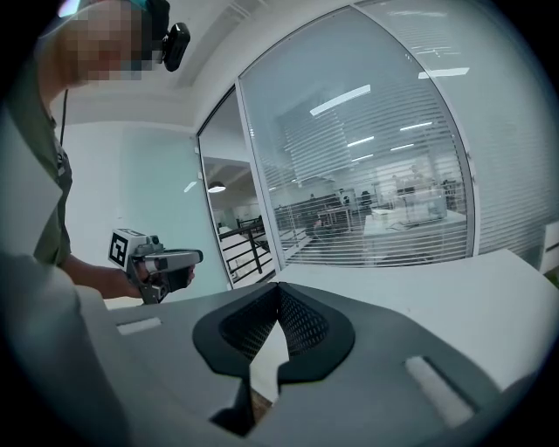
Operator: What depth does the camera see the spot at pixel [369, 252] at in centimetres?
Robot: 54 cm
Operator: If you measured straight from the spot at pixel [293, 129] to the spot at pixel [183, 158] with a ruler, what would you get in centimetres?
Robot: 135 cm
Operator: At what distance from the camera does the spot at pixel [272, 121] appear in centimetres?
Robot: 73 cm
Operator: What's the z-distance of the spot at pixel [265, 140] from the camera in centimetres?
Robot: 79 cm
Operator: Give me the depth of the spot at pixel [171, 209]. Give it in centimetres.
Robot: 114 cm
